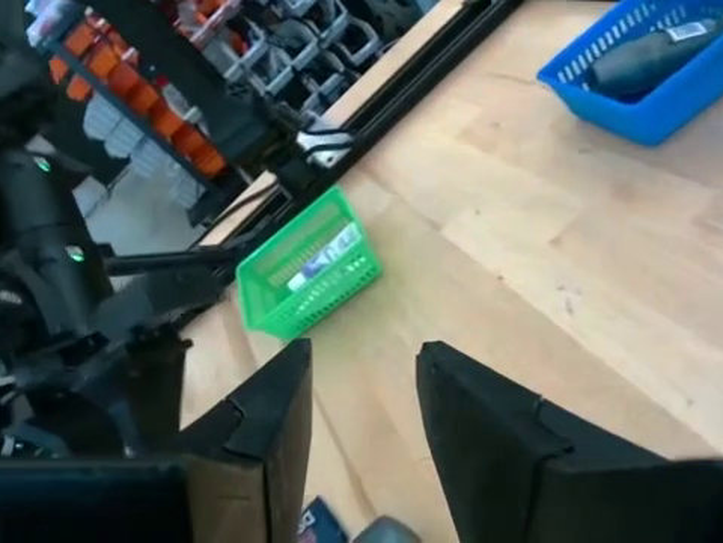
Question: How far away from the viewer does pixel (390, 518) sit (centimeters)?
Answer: Roughly 31.5 centimeters.

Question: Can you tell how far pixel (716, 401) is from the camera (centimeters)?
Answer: The depth is 28.4 centimeters.

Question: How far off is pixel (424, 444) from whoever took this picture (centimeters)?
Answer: The depth is 36.4 centimeters.

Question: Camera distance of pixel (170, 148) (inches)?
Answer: It's roughly 101.0 inches from the lens.

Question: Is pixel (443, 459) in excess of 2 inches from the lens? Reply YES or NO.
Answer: YES

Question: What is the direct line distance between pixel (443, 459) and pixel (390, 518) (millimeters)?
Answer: roughly 257 millimeters

